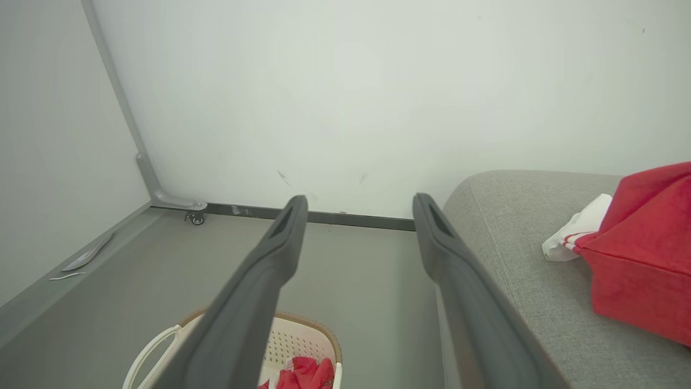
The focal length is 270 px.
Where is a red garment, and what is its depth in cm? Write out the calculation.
Location: (637, 253)
Edges: (632, 175), (632, 324)
Size in pixels = 324 - 175 = 149 px
Real size ≈ 11.4 cm
Distance from the camera = focal length · real size / size in pixels = 270 · 11.4 / 149 = 20.7 cm
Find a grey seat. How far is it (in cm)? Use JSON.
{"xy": [509, 207], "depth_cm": 37.2}
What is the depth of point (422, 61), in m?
0.602
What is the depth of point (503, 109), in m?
0.623
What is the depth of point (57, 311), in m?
0.637
